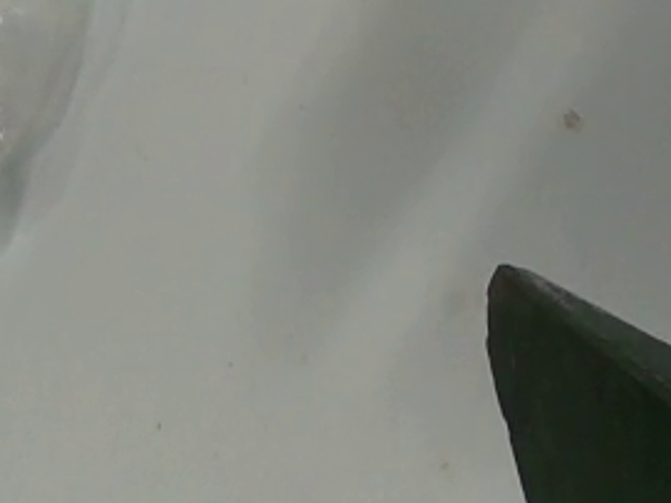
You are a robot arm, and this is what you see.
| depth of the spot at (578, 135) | 23 centimeters |
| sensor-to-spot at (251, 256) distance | 28 centimeters |
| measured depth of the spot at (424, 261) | 25 centimeters |
